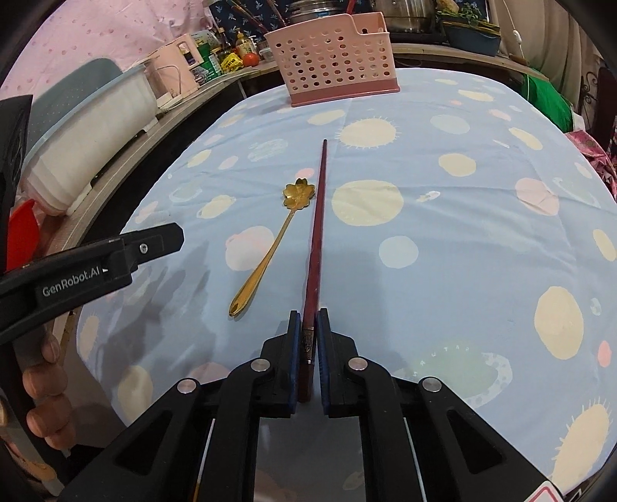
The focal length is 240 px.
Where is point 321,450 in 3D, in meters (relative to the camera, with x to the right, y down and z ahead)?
(0.005, 0.091, 0.088)

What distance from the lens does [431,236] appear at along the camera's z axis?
137mm

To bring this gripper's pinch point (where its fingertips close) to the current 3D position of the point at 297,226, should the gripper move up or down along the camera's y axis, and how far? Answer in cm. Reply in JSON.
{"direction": "up", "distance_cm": 6.1}

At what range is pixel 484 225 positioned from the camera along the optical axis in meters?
0.128

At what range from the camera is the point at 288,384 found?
7.1cm

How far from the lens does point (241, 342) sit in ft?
0.438

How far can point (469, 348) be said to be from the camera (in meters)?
0.094

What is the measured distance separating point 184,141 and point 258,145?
1.599 ft

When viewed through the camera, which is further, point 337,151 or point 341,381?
point 337,151

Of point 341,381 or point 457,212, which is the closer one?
point 341,381

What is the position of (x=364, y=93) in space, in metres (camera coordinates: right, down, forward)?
(0.085, -0.261, 0.302)

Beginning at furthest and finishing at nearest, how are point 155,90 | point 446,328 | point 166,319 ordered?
point 155,90 > point 166,319 > point 446,328

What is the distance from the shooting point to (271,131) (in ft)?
0.970

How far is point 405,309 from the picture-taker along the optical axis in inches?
4.64

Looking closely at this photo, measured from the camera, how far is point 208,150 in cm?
33.4

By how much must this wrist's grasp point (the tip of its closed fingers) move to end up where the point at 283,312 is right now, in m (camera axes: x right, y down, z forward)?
(-0.017, -0.006, 0.008)

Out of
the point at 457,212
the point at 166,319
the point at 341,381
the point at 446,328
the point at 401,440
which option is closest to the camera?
the point at 401,440

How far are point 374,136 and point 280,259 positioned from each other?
16.5cm

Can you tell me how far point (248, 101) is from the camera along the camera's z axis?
47.7 centimetres

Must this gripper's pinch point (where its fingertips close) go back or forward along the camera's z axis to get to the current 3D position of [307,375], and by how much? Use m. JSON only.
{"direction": "back", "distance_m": 0.019}

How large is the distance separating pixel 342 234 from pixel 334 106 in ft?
0.821

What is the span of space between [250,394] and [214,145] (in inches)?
15.08

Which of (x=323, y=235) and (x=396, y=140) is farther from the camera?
(x=396, y=140)

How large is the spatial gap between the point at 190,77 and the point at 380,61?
28.07 inches

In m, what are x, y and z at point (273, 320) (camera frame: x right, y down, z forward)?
(-0.021, 0.035, 0.136)

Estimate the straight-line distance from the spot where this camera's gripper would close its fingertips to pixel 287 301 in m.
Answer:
0.022

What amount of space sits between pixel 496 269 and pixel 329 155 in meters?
0.177
